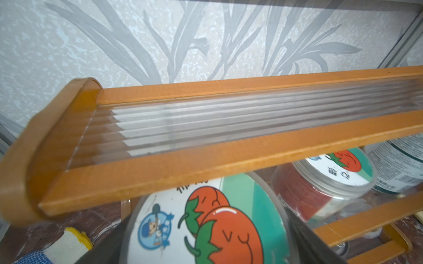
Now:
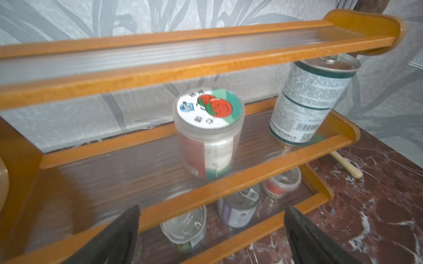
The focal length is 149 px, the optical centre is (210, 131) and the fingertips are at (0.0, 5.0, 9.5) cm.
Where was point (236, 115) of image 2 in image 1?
[369, 170]
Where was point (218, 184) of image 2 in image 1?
[321, 231]
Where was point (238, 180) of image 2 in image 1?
[344, 231]
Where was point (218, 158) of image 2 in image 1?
[334, 209]
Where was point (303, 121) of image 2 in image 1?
[412, 174]
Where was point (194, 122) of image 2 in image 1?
[330, 175]
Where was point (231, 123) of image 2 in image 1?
[370, 181]
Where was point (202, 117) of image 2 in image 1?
[335, 170]
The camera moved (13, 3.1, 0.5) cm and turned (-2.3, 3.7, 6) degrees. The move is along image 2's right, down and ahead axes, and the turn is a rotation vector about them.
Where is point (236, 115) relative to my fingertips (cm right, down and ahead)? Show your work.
Same point in image 1: (369, 170)
Lens distortion: small
Corrected for the turn = (369, 170) rotated by (2.3, -3.7, -6) degrees = (351, 146)
Shift in x = 351 - 236 = 115 px
Pixels from centre = 351 - 210 = 141 px
Depth = (focal length × move right - pixels from centre × move ahead) / shift = (149 × 13 - 141 × 0.5) / 115 = (1937 - 70.5) / 115 = 1866.5 / 115 = 16.2 cm
Right of the camera ≈ 2.9 cm
Down from the camera ≈ -1.6 cm
From the fingertips = (right, down, depth) - fingertips = (2.9, -1.6, 16.2) - (0.0, 5.0, 9.5) = (2.9, -6.6, 6.7) cm
Between the fingers? no
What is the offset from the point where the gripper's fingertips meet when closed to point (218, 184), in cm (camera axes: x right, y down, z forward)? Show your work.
Same point in image 1: (321, 231)
Lens distortion: small
Corrected for the turn = (321, 231) rotated by (2.3, -3.7, -6) degrees = (313, 208)
Shift in x = 313 - 218 = 95 px
Pixels from centre = 313 - 210 = 103 px
Depth = (focal length × move right - pixels from centre × move ahead) / shift = (149 × 13 - 103 × 0.5) / 95 = (1937 - 51.5) / 95 = 1885.5 / 95 = 19.8 cm
Right of the camera ≈ 1.0 cm
Down from the camera ≈ 6.7 cm
From the fingertips = (right, down, depth) - fingertips = (1.0, 6.7, 19.8) - (0.0, 5.0, 9.5) = (1.0, 1.7, 10.3) cm
Between the fingers? no
